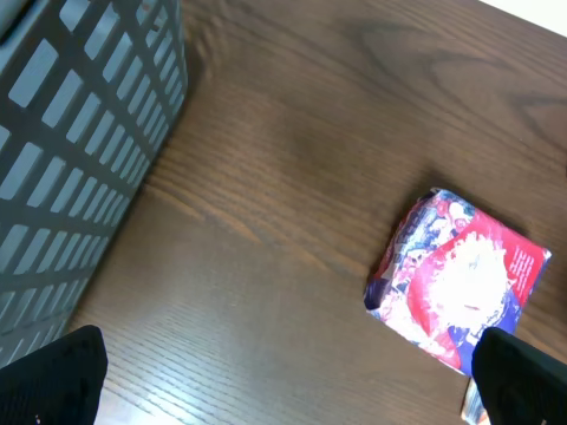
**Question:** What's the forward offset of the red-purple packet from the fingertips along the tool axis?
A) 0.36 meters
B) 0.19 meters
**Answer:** B) 0.19 meters

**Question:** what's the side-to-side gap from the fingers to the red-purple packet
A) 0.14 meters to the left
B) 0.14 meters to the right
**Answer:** B) 0.14 meters to the right

